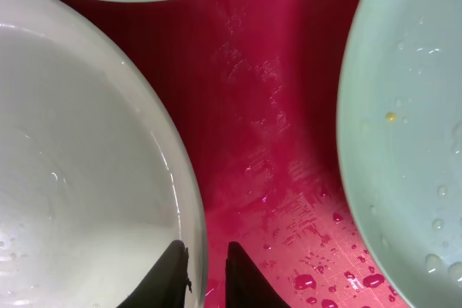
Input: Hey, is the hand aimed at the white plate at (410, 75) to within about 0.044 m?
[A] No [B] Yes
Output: A
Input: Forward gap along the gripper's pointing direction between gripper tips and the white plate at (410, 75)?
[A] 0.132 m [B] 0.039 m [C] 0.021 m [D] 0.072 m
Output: C
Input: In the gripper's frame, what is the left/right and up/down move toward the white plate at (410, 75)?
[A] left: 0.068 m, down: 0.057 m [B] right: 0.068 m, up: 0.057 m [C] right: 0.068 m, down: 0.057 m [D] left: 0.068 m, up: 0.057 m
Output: B
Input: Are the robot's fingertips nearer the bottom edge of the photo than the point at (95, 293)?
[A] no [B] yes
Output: A
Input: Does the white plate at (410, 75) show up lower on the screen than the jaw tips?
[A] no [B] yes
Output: A
